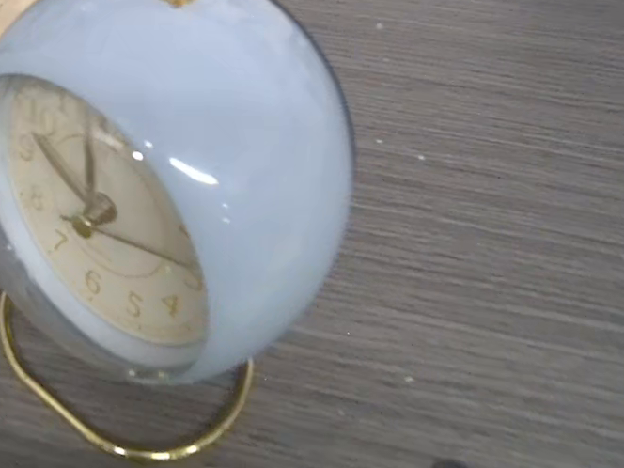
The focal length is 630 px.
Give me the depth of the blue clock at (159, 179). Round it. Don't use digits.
Ten centimetres.

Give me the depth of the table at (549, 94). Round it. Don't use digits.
Twenty-nine centimetres.

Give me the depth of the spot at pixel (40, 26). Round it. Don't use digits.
Eleven centimetres.

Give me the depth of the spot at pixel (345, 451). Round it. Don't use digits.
Eighteen centimetres.

